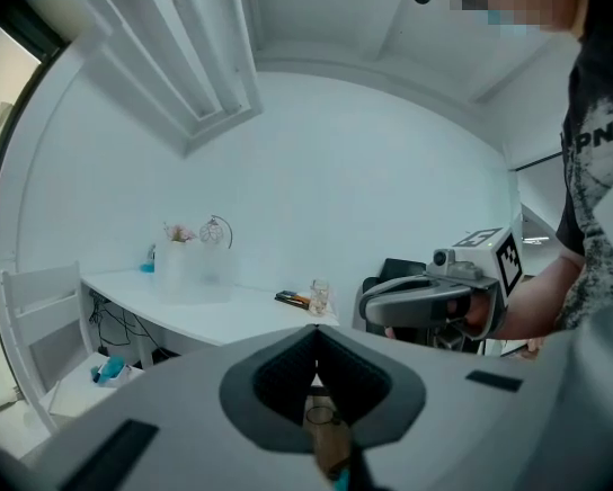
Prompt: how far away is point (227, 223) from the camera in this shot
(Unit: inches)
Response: 39.1

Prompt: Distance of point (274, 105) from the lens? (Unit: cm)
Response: 104.7

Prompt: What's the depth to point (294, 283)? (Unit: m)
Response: 1.034

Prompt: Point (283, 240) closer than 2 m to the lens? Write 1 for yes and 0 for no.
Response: 1

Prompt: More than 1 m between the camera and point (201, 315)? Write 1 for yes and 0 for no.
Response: 0

